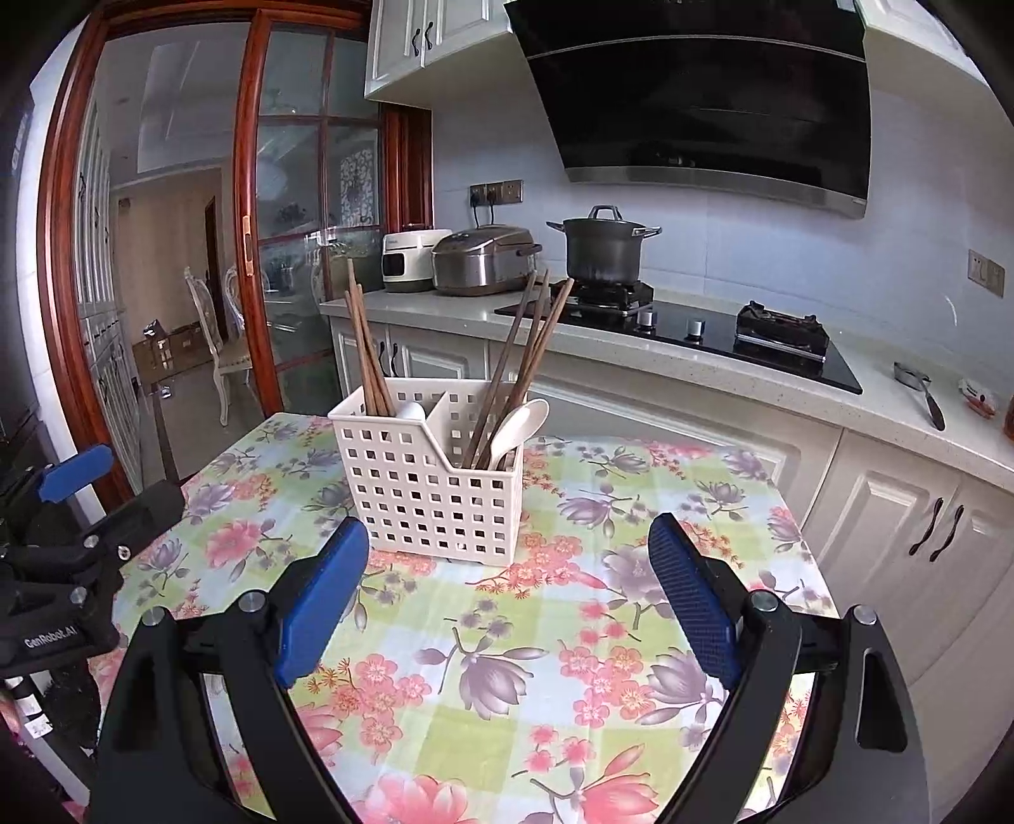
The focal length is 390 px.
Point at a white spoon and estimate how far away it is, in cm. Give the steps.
Pixel: (530, 416)
Edge pixels: (490, 453), (545, 401)
Size in the image = √((545 - 490)² + (453 - 401)²) = 76 px
Physical size ≈ 6.1 cm
Distance = focal length × physical size / size in the image = 390 × 6.1 / 76 = 31.3 cm
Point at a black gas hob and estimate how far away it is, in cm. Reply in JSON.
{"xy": [804, 353], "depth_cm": 62.5}
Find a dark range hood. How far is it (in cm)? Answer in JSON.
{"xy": [695, 109], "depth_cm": 66.6}
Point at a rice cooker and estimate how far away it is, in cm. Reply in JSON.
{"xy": [406, 264], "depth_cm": 124.6}
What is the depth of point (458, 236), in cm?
110.0
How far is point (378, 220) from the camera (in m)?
1.51
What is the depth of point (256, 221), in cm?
105.0
